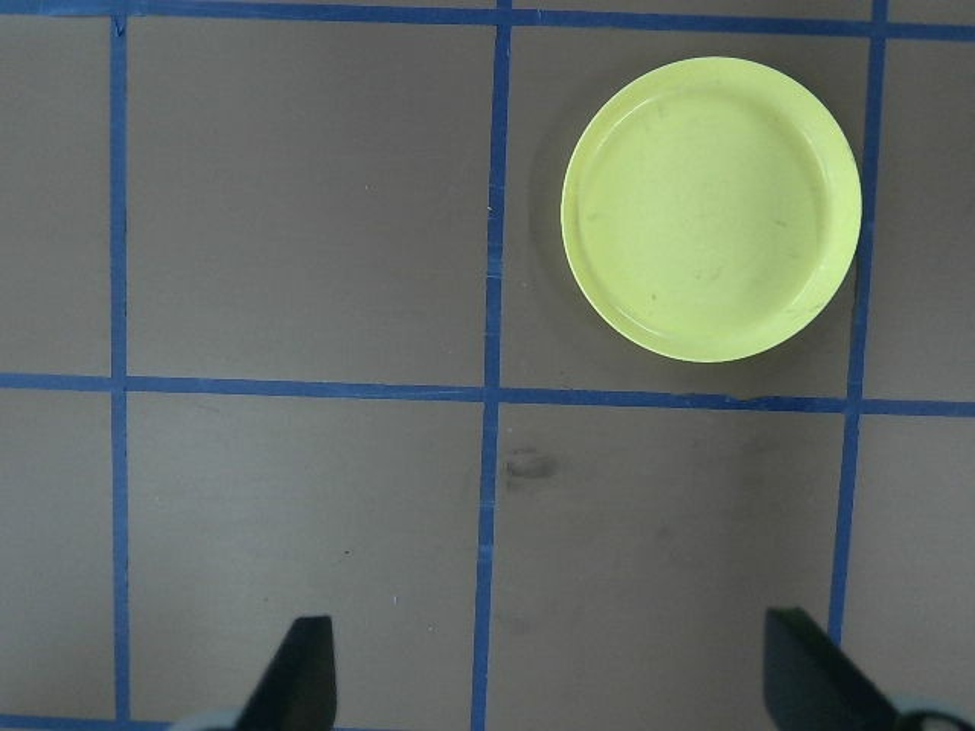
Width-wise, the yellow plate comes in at 182 millimetres.
